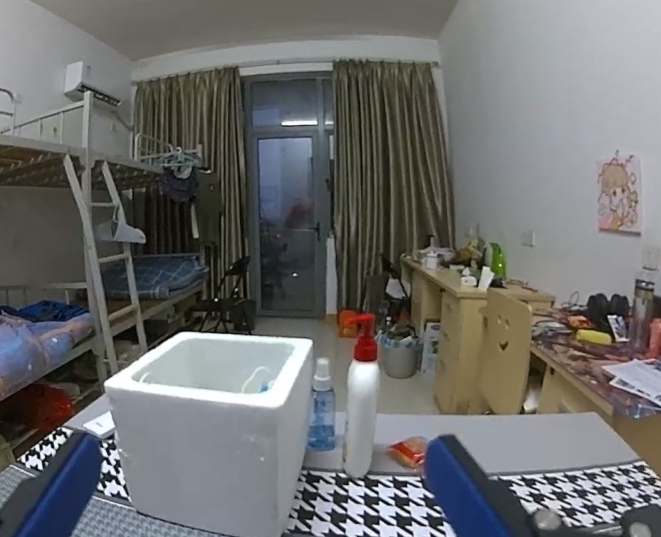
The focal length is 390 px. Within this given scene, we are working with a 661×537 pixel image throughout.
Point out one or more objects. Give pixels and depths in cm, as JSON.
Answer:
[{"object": "small blue spray bottle", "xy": [321, 406], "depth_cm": 48.1}, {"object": "white foam box", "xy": [210, 431], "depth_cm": 29.5}, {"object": "orange packet", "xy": [410, 450], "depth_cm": 45.9}]

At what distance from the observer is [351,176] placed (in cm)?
383.4

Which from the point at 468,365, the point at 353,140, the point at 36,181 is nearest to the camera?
the point at 468,365

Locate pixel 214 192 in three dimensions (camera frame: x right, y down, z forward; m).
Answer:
(-1.096, -0.755, 3.642)

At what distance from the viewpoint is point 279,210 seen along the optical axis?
4.076 m

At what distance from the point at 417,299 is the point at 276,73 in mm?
2749

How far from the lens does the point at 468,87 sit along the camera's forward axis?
9.918 ft

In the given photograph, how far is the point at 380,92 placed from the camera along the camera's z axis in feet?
12.259

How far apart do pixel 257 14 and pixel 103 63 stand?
5.409 feet

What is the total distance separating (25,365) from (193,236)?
255.7cm

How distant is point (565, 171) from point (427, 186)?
7.091 ft

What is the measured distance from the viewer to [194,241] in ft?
12.666

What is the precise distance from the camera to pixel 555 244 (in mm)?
1854

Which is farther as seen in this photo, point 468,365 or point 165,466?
point 468,365

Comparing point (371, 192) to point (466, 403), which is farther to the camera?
point (371, 192)

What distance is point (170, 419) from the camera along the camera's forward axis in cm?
29.8

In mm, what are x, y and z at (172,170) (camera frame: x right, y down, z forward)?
(-1218, -816, 2885)

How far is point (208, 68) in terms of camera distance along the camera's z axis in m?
3.764
